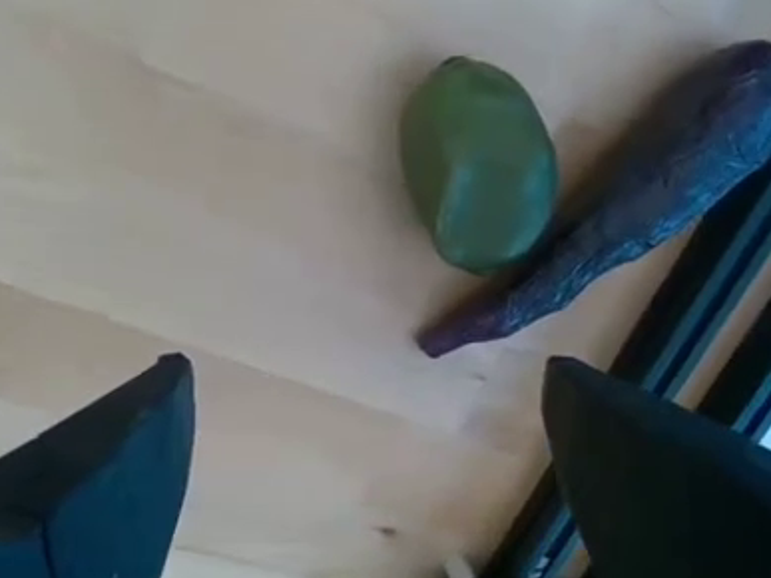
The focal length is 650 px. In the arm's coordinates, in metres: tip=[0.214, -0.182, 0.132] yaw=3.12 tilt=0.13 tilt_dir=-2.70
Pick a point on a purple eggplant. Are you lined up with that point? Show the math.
Purple eggplant: at (710, 130)
Spot straight below the gripper: (279, 221)
Error right in the picture ≈ 0.147 m
Error up in the picture ≈ 0.037 m
Picture right, in the arm's axes = (cos(yaw), sin(yaw)) = (cos(3.12), sin(3.12)) = (-1.000, 0.022)
Picture up, in the arm's axes = (-sin(yaw), cos(yaw)) = (-0.022, -1.000)
Move = error right × picture right + error up × picture up = 0.147 × (-1.000, 0.022) + 0.037 × (-0.022, -1.000) = (-0.148, -0.034) m
Target = tip + move = (0.214, -0.182) + (-0.148, -0.034) = (0.066, -0.216) m
Length of the move = √((-0.148)² + (-0.034)²) = 0.152 m
Lined up (within 0.02 m)? 0.152 ≥ 0.02, so no
